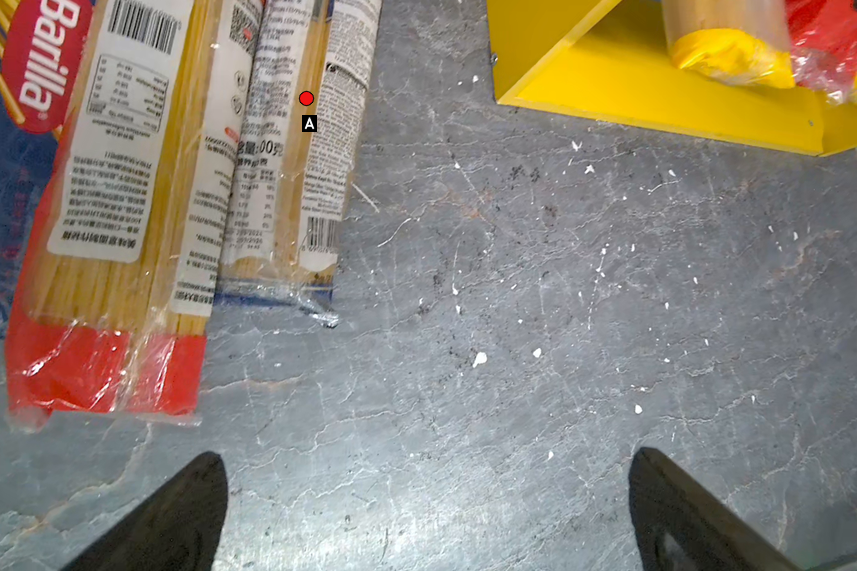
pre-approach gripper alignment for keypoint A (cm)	7.3 left and 4.8 up
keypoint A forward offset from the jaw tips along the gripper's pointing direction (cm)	20.7
